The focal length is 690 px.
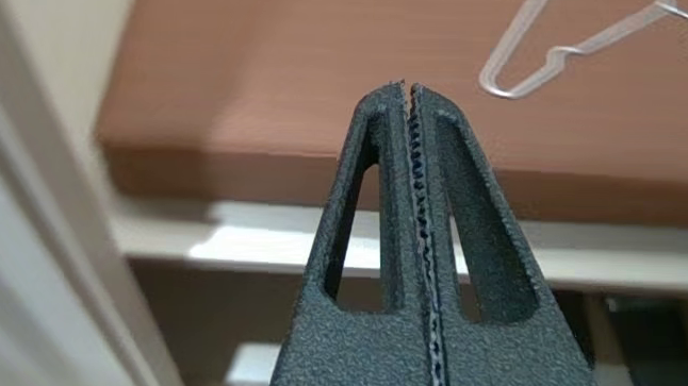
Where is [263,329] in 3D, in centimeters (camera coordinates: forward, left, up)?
(96.6, 11.2, -18.7)

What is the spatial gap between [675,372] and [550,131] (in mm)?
497

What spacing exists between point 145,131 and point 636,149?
0.414 meters

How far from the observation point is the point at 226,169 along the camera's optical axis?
59.0 cm

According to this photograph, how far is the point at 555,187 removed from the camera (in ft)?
1.934

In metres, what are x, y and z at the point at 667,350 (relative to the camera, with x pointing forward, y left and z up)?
(0.917, -0.422, -0.205)

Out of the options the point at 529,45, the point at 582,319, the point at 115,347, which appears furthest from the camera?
the point at 582,319

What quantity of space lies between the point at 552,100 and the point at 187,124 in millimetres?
317

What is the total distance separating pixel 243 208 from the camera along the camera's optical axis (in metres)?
0.634

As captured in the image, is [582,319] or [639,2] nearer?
[639,2]

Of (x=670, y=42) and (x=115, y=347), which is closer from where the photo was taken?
(x=115, y=347)

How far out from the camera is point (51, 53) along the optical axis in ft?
2.487

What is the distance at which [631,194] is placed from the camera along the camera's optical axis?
0.593 meters

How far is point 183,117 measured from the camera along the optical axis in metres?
0.578

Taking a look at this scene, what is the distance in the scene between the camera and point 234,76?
0.603 meters

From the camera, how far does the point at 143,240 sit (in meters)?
0.621

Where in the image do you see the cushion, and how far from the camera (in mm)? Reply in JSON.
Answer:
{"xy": [337, 15], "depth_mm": 646}

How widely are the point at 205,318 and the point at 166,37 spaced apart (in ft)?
1.546
